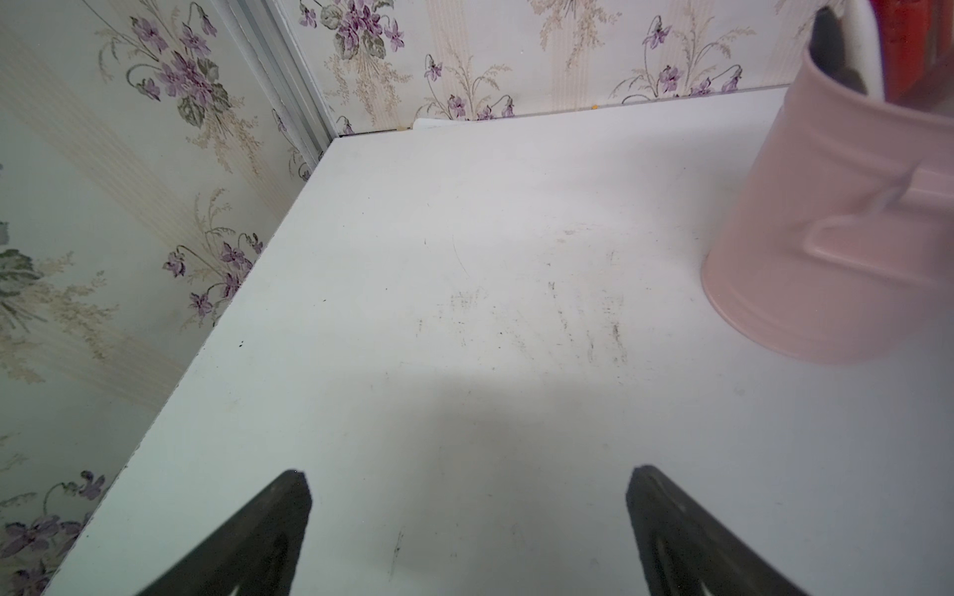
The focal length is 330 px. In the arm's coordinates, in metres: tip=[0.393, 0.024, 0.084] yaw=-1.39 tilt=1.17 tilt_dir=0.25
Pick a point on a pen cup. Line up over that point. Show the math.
Pen cup: pixel (830, 265)
Spot straight below the gripper: (500, 524)
Gap right in the picture ≈ 0.138 m
Gap up in the picture ≈ 0.066 m
Picture right, in the arm's axes = (cos(yaw), sin(yaw)) = (cos(-1.39), sin(-1.39)) = (0.180, -0.984)
Picture up, in the arm's axes = (-sin(yaw), cos(yaw)) = (0.984, 0.180)
Move = gap right × picture right + gap up × picture up = 0.138 × (0.180, -0.984) + 0.066 × (0.984, 0.180) = (0.090, -0.124) m
Goal = tip + move = (0.393, 0.024) + (0.090, -0.124) = (0.483, -0.100) m
Length of the move = √(0.090² + (-0.124)²) = 0.153 m
Already lined up (within 0.02 m)? 0.153 ≥ 0.02, so no
